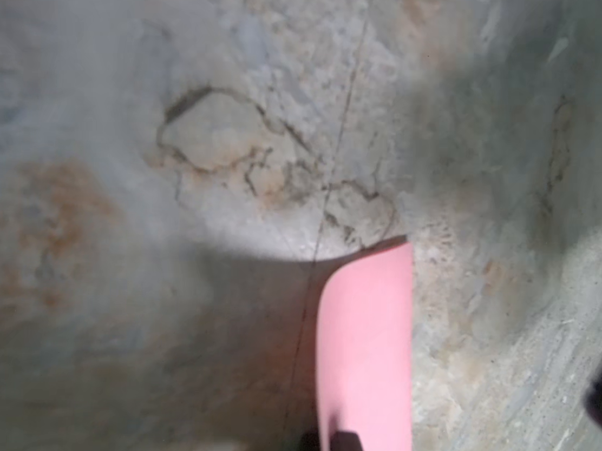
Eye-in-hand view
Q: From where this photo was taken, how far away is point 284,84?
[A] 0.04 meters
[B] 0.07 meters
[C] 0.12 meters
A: [B]
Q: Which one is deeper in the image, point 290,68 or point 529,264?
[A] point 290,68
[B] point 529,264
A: [B]
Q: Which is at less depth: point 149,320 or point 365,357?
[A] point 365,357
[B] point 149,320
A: [B]
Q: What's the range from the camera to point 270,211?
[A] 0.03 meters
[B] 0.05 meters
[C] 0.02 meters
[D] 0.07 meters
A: [D]
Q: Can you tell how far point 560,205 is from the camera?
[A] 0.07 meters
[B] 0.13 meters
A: [B]
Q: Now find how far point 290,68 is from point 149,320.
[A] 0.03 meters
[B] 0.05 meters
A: [B]
